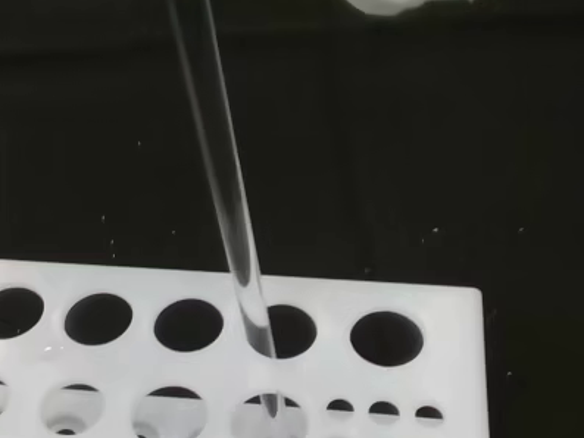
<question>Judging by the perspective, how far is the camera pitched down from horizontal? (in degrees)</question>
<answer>49°</answer>
